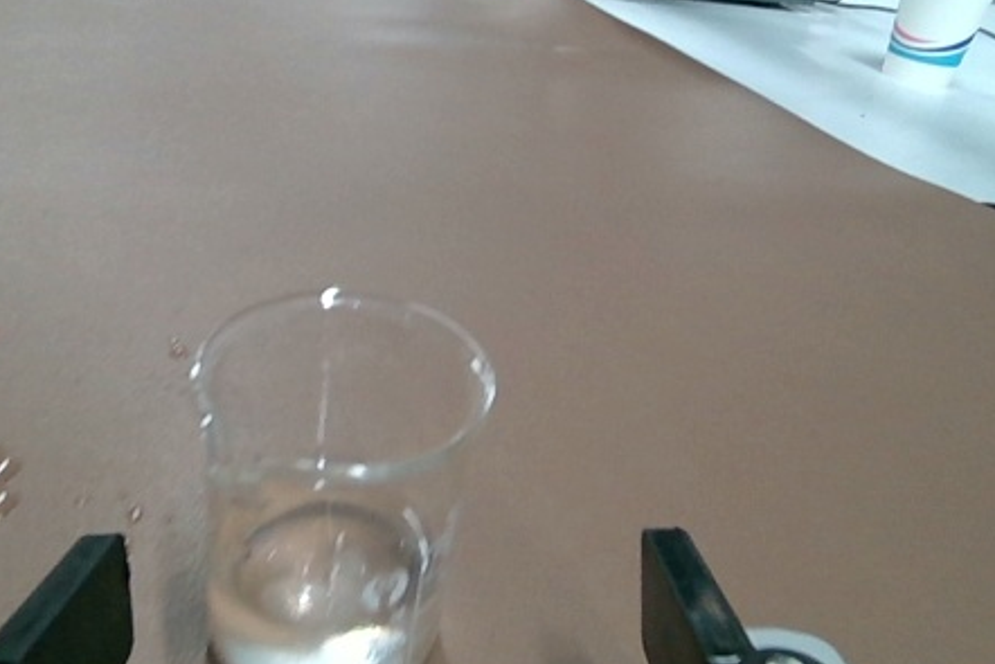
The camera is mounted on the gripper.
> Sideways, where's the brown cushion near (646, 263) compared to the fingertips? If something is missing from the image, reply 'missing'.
missing
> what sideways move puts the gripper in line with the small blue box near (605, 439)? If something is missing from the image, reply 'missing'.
missing
